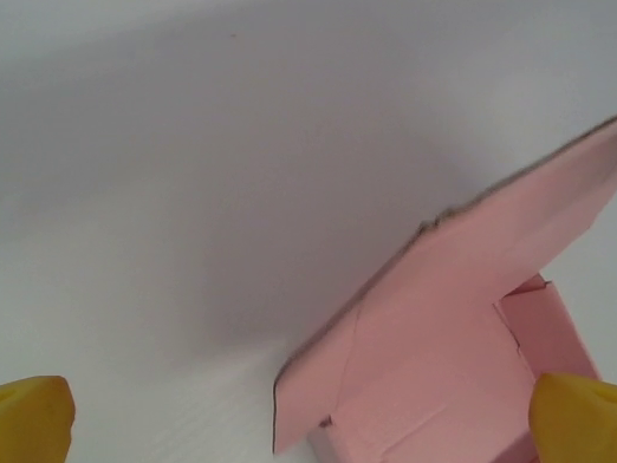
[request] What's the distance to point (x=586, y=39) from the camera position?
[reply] 39.4 centimetres, roughly.
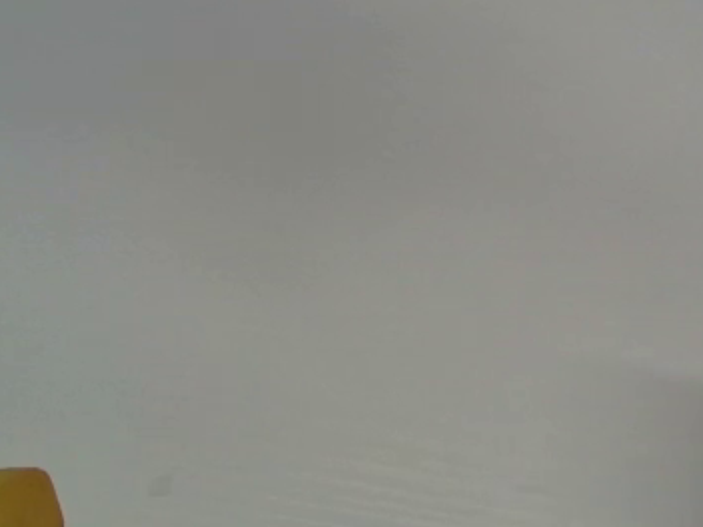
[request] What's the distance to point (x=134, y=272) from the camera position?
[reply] 24.7 centimetres, roughly.
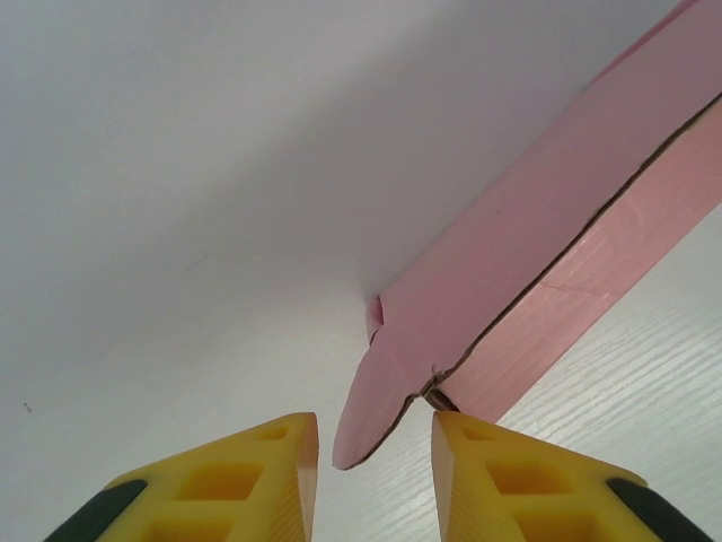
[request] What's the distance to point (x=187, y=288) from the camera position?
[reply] 22.4 centimetres, roughly.
